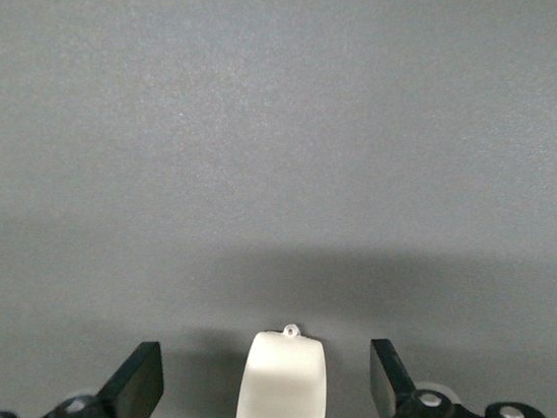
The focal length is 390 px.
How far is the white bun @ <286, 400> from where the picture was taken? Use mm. 159 mm
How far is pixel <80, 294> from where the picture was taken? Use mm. 193 mm
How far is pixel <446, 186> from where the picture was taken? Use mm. 183 mm
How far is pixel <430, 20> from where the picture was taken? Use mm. 179 mm
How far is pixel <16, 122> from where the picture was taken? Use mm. 188 mm
